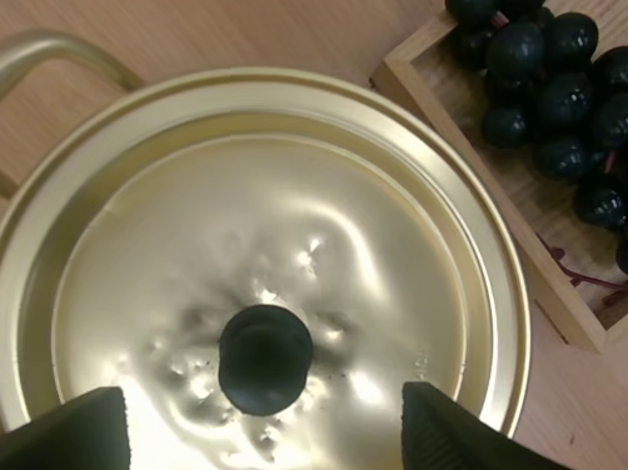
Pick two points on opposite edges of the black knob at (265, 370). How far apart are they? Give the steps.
Real size: about 3.2 cm
Edge pixels: (263, 417), (268, 304)
Size in pixels = sqrt((268 - 263)^2 + (417 - 304)^2) = 113 px
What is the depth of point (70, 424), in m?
0.092
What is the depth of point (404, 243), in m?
0.157
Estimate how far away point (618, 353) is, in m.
0.243
